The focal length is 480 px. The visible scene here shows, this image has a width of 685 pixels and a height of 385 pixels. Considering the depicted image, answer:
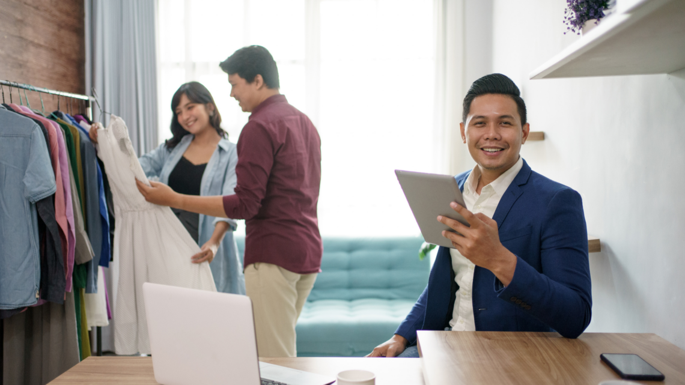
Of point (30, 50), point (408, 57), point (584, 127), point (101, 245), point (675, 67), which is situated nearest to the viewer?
point (675, 67)

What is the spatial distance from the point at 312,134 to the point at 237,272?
0.90m

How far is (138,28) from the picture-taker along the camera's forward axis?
355 cm

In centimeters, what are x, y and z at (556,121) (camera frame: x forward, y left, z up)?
(210, -93, 31)

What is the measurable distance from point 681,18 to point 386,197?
2.89 m

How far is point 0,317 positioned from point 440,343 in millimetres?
1623

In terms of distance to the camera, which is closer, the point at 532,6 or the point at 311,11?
the point at 532,6

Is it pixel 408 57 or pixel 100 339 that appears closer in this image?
pixel 100 339

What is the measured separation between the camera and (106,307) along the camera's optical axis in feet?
7.88

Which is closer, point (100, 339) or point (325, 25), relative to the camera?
point (100, 339)

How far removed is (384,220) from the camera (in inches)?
142

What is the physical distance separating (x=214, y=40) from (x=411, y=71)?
4.94 feet

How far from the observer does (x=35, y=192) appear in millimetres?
1761

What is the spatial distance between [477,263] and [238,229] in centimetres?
281

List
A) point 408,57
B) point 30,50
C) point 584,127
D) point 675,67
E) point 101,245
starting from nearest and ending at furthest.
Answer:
1. point 675,67
2. point 584,127
3. point 101,245
4. point 30,50
5. point 408,57

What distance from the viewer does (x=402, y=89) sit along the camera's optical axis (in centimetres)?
356

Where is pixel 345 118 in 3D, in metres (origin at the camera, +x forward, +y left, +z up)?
(3.61, -0.02, 0.56)

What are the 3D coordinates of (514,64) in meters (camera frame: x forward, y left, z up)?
(2.83, -1.01, 0.75)

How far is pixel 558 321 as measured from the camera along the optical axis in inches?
41.8

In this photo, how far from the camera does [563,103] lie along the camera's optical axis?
6.57 ft

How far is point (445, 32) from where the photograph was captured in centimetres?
351

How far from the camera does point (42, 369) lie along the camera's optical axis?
2018 millimetres

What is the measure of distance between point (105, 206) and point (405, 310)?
6.06 ft
